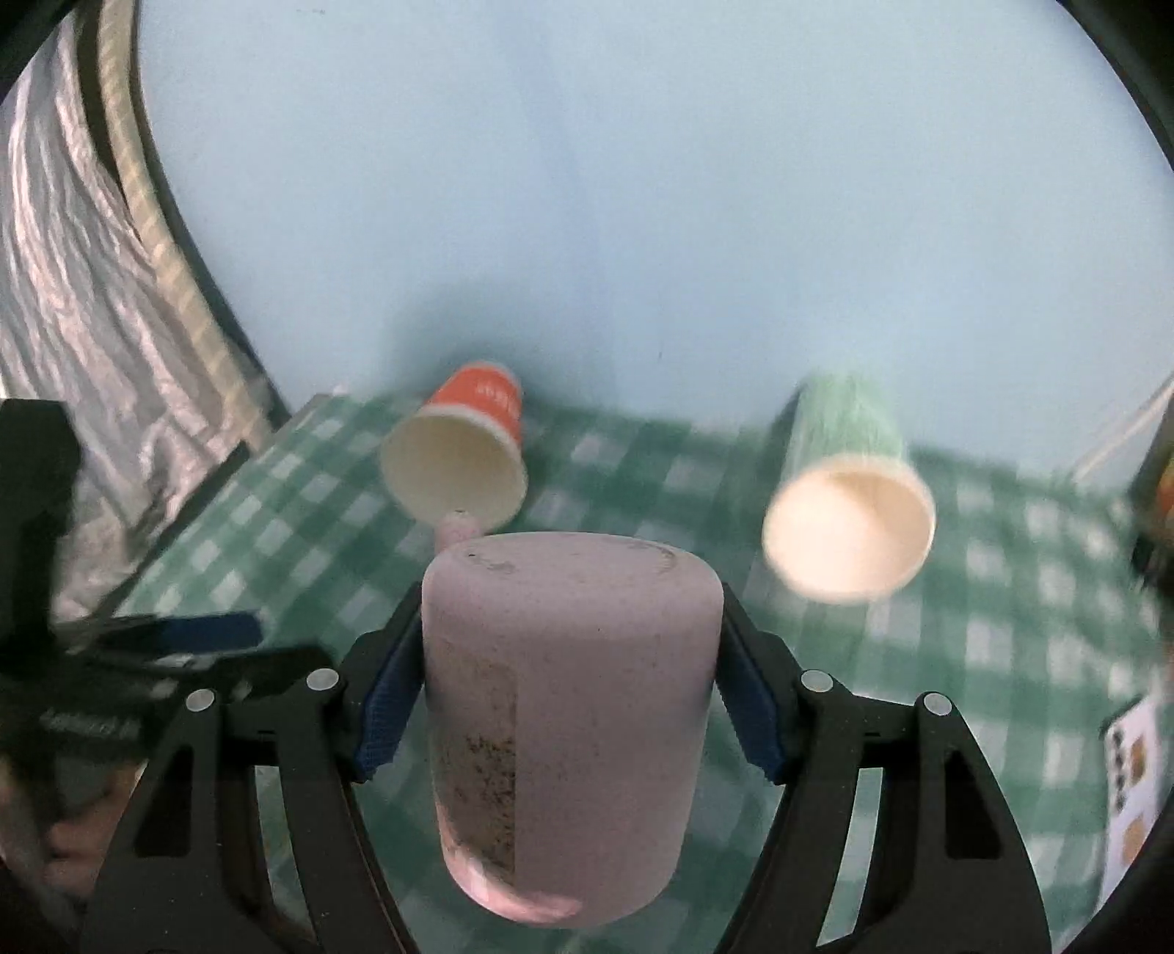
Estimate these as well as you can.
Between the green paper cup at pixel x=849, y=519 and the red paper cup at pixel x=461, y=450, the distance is 0.231 m.
